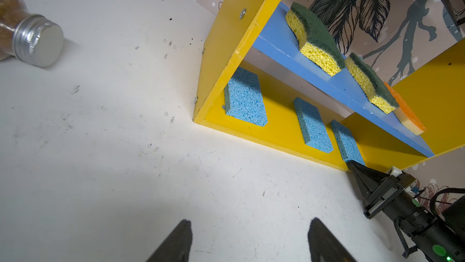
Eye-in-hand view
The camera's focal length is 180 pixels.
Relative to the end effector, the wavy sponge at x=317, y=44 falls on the right.
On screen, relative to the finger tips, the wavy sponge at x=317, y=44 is higher.
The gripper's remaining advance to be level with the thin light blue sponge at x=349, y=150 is 30.3 cm.
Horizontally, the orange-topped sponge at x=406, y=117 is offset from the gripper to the right.
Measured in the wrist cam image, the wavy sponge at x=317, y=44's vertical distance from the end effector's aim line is 7.3 cm up.
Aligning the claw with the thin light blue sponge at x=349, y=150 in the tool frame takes 25.2 cm right and 16.2 cm down.
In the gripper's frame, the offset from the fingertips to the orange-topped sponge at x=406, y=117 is 32.0 cm right, 5.9 cm down and 25.9 cm forward.
